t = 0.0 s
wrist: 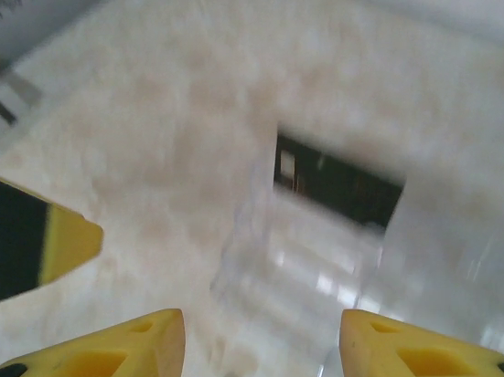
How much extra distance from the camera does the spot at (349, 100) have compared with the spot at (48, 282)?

roughly 9.0 inches

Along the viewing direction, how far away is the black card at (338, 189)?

roughly 8.9 inches

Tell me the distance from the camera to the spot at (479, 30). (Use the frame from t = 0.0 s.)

roughly 16.2 inches

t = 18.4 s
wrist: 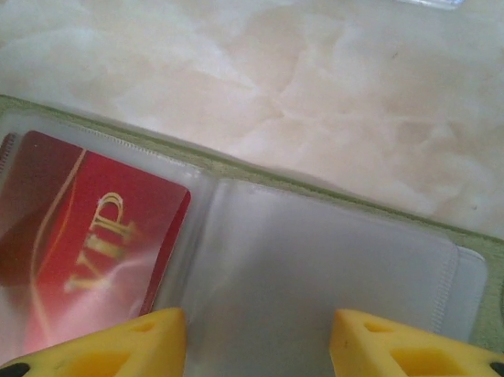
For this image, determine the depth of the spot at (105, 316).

roughly 4.1 inches

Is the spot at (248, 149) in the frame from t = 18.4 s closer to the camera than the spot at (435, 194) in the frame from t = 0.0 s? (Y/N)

Y

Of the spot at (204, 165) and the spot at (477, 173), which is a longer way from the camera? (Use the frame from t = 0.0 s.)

the spot at (204, 165)

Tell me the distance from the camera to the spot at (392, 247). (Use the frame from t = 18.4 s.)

roughly 3.9 inches

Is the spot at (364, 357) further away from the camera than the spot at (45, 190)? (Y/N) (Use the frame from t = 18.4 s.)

N

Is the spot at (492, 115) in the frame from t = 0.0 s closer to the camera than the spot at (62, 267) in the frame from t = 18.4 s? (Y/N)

N

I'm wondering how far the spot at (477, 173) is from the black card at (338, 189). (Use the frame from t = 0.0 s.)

roughly 6.9 inches

